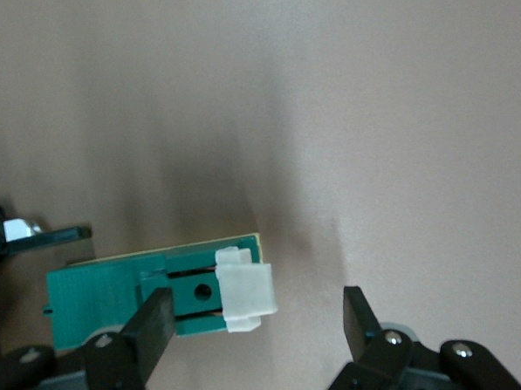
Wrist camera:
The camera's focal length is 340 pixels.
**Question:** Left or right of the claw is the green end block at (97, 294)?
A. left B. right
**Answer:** A.

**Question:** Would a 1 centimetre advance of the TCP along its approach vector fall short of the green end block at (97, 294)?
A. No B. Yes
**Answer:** B.

